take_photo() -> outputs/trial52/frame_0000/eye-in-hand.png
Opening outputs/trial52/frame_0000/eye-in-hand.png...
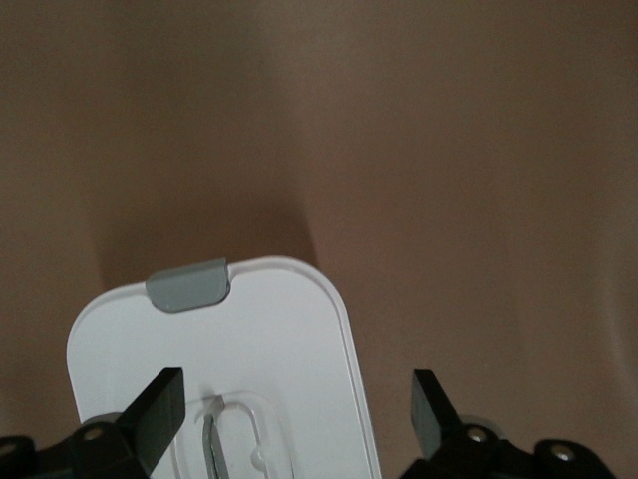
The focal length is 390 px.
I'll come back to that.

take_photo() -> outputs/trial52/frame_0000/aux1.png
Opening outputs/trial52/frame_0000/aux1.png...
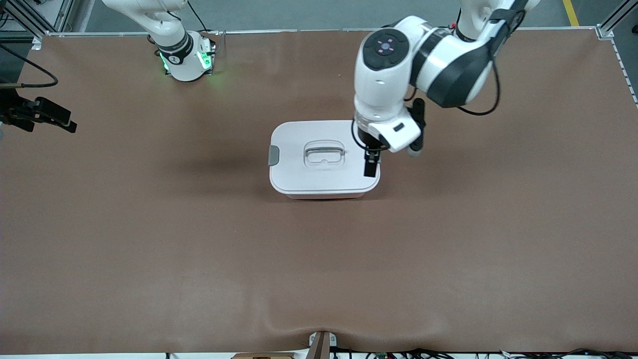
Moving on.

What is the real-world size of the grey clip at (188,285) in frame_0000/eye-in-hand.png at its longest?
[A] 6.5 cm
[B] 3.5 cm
[A]
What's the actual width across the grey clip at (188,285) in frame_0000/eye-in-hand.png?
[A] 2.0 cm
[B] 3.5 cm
[B]
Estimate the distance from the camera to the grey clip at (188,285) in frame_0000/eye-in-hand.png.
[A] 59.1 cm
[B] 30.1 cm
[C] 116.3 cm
[B]
